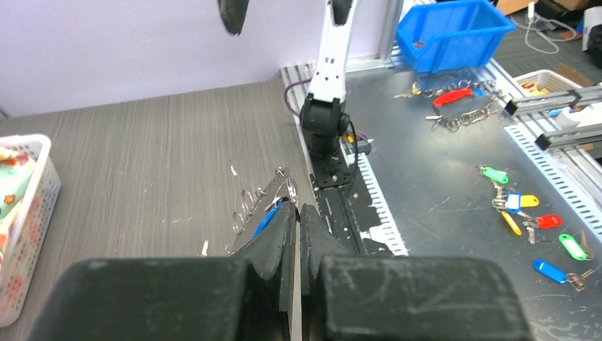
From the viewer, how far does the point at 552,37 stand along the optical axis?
7.828 feet

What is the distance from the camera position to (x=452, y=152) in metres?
0.656

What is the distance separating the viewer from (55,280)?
0.511 m

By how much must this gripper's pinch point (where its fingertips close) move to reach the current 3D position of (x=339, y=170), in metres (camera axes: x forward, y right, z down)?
(0.472, 0.081, -0.021)

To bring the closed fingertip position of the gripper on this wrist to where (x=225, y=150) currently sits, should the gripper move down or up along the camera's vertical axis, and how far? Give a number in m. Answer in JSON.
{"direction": "up", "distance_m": 0.067}

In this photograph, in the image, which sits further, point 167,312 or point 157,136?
point 157,136

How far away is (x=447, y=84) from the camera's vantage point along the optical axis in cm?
78.7

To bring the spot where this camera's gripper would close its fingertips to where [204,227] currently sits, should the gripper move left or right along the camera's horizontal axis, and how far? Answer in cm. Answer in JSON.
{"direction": "left", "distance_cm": 17.5}

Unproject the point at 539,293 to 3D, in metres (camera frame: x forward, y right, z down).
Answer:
(0.480, 0.377, 0.192)

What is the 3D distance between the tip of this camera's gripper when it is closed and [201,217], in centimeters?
47.2

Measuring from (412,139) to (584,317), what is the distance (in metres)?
0.407

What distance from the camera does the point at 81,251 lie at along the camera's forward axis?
54.1cm

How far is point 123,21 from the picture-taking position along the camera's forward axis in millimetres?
665

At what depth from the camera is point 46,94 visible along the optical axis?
2.476 feet

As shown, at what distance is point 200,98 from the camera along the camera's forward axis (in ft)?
2.579

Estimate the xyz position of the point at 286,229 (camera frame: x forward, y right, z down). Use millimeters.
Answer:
(107, -5, 20)

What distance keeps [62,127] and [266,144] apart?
502mm

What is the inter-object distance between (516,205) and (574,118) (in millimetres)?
330

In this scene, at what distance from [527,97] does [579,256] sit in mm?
394

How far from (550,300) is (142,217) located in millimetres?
709

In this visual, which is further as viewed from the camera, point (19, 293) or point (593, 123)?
point (593, 123)

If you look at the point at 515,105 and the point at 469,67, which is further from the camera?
the point at 469,67

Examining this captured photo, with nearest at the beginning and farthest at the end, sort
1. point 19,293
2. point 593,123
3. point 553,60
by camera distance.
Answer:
1. point 19,293
2. point 593,123
3. point 553,60

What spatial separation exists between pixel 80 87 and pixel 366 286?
0.941 metres

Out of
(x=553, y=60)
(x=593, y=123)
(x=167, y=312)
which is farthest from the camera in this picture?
(x=553, y=60)

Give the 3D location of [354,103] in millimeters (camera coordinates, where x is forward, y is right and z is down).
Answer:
(758, 133, -171)

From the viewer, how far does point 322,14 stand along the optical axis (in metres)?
0.743
